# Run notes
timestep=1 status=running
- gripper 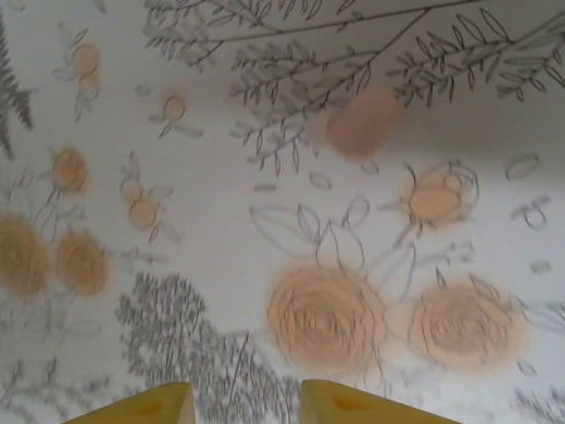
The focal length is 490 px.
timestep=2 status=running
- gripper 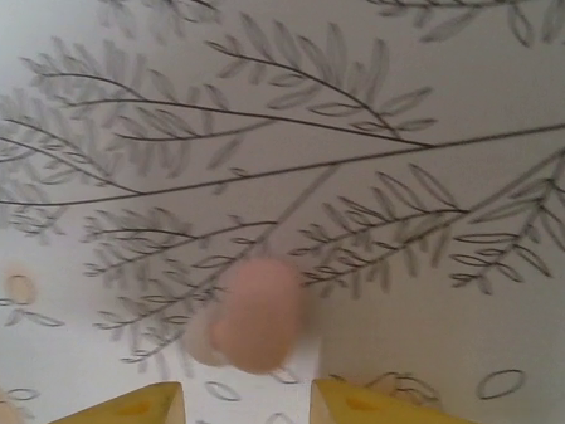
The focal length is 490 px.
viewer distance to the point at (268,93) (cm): 9.0
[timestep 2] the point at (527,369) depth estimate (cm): 8.7
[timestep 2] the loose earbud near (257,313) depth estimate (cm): 9.6
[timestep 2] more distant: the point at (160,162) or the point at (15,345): point at (15,345)
